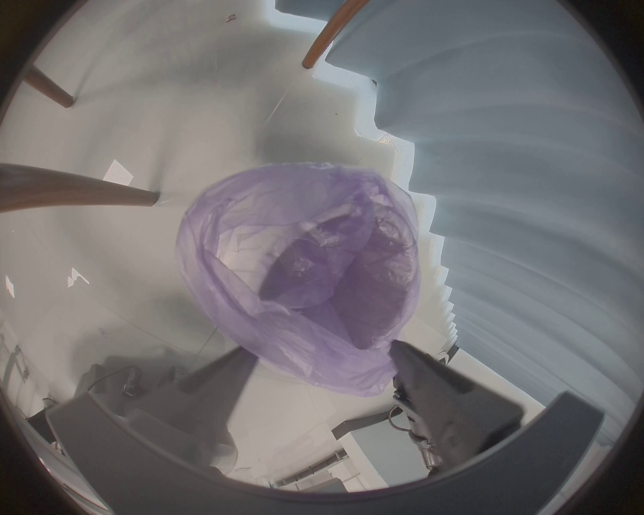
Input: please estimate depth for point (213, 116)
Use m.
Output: 0.235 m
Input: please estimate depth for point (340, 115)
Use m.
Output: 0.336 m
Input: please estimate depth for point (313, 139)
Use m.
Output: 0.333 m
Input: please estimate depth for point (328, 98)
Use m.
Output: 0.310 m
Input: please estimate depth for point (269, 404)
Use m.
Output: 0.534 m
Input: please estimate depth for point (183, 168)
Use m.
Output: 0.245 m
